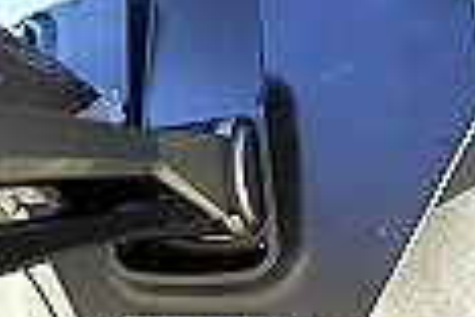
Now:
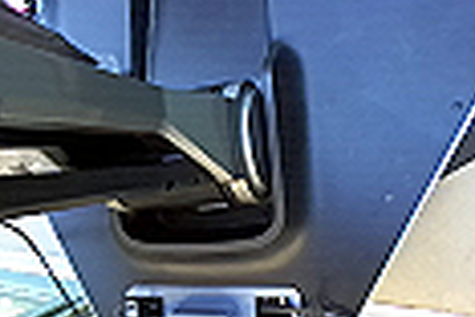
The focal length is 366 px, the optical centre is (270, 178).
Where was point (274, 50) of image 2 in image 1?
[267, 86]
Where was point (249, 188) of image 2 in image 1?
[241, 220]
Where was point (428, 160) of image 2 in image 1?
[420, 193]
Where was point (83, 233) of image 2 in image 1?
[79, 264]
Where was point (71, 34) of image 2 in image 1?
[70, 62]
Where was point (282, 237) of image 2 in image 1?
[274, 270]
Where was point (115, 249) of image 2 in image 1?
[109, 279]
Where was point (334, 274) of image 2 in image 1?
[329, 306]
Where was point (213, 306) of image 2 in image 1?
out of view
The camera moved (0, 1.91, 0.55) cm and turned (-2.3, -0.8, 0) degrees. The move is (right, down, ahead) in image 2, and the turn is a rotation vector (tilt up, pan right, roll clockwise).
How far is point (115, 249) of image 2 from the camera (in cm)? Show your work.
Match in image 1: (109, 279)
Lens distortion: small
With the camera's turn undone = (109, 279) rotated by (2.3, 0.8, 0) degrees = (117, 263)
Shift in y = 263 - 249 = 14 px
Pixels from centre = 263 - 178 = 85 px
Depth = (focal length × move down - pixels from centre × move ahead) / shift = (366 × 1.91 - 85 × 0.55) / 14 = (699.06 - 46.75) / 14 = 652.31 / 14 = 46.6 cm
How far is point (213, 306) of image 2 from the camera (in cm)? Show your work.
Match in image 1: out of view, so can't triangulate
Estimated depth ≈ 42.0 cm
